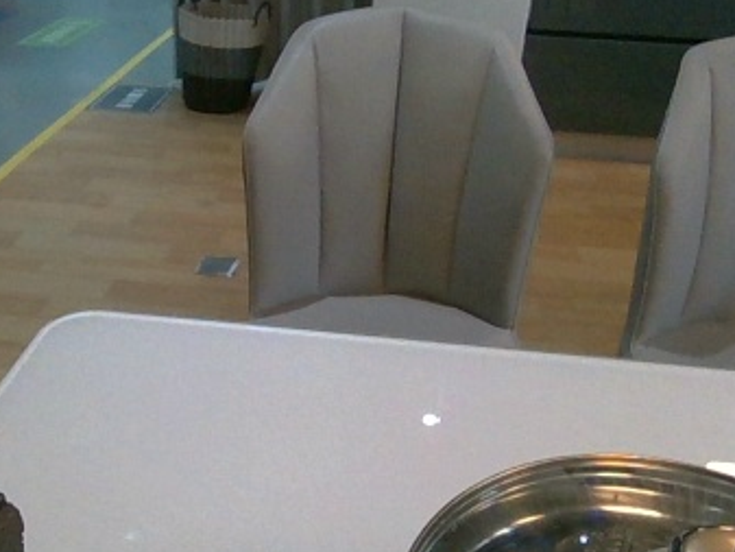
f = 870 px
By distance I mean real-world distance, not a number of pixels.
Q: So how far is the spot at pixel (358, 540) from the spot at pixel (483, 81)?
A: 95.4cm
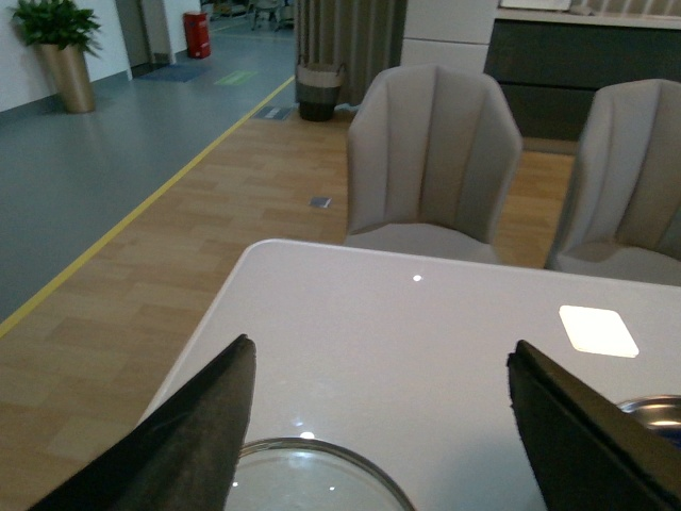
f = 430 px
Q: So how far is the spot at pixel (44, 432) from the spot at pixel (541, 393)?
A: 157.9cm
